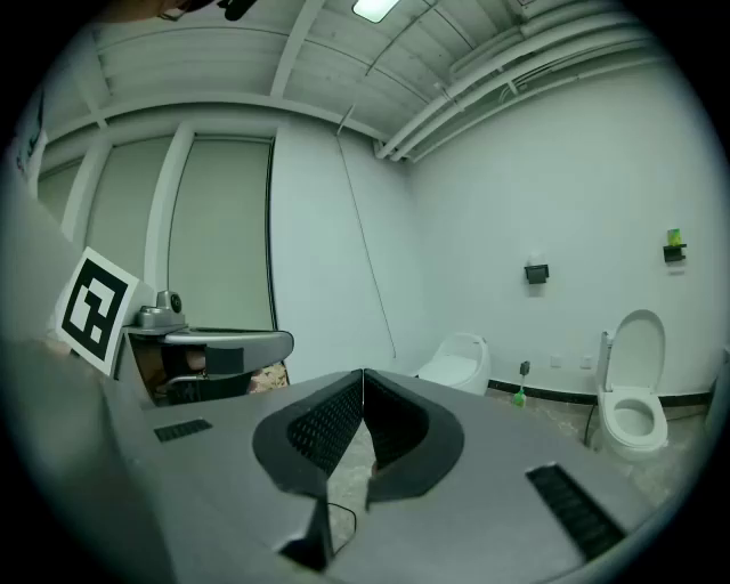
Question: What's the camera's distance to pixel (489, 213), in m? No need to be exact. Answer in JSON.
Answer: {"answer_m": 1.26}

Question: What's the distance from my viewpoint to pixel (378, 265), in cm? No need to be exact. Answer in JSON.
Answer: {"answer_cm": 159}

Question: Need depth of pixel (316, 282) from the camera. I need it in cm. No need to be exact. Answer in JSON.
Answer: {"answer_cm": 126}

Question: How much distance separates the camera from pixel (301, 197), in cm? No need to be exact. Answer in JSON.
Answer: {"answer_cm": 124}

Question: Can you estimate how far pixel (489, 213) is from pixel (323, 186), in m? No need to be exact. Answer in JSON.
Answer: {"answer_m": 1.49}

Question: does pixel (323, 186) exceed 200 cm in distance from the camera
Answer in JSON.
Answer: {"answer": false}

